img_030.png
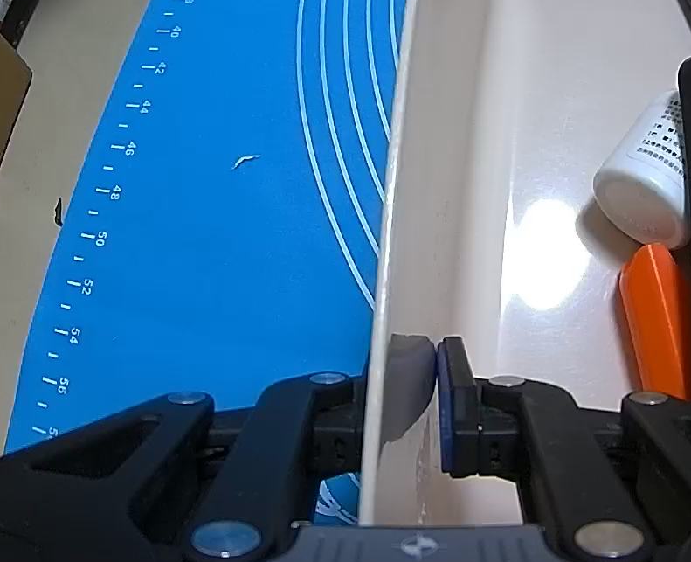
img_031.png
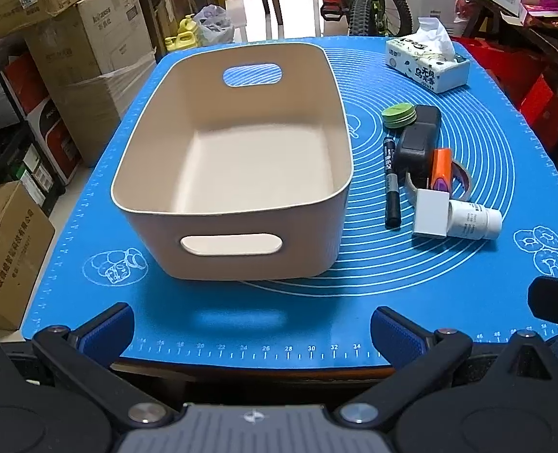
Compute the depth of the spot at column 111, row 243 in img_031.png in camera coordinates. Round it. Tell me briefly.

It's roughly 40 cm from the lens.

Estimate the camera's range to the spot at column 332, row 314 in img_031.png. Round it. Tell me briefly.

Its depth is about 32 cm.

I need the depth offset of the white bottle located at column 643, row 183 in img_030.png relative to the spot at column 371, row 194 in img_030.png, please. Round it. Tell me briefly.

That's about -5 cm.

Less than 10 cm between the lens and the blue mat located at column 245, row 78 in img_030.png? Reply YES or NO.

NO.

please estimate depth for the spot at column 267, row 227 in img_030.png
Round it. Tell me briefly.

23 cm or so.

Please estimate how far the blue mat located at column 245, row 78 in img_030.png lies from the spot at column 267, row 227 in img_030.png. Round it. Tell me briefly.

It's about 7 cm.

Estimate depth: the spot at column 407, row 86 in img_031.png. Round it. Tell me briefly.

Its depth is about 56 cm.

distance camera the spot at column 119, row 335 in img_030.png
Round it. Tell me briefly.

Roughly 23 cm.

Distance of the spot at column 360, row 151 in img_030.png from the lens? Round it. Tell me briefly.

Approximately 24 cm.

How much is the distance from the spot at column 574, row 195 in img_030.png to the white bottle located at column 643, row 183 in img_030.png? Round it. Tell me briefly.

Roughly 4 cm.

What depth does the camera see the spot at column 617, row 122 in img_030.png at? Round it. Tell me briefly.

I'd say 22 cm.

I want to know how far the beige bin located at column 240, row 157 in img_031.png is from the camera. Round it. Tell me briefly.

I'd say 47 cm.

